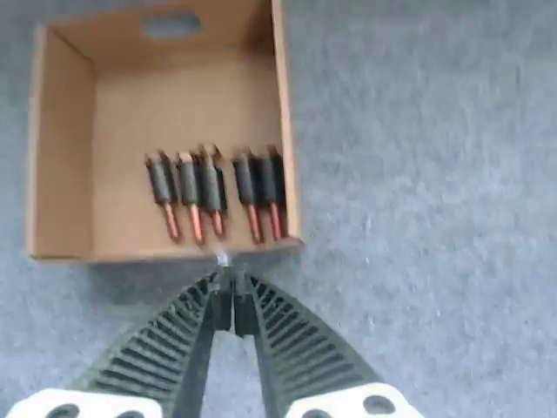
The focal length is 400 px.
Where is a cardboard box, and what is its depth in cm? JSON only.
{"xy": [123, 91], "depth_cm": 34.8}
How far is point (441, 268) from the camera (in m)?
0.28
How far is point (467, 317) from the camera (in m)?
0.28
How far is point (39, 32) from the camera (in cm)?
29.5
